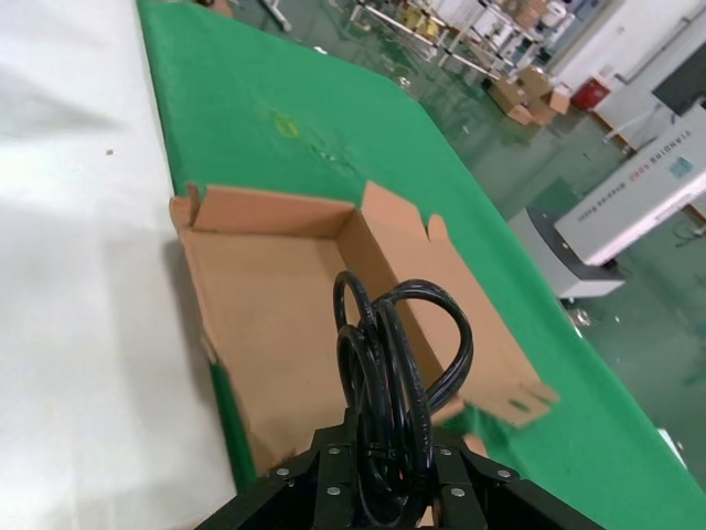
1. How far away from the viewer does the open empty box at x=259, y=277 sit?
41.8 cm
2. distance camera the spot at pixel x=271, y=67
71.8 cm
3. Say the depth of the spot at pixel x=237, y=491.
29.5 cm
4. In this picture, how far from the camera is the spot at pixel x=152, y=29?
59.8 cm
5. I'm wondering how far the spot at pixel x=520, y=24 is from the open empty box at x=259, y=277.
476.5 cm
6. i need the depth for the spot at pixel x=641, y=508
49.2 cm
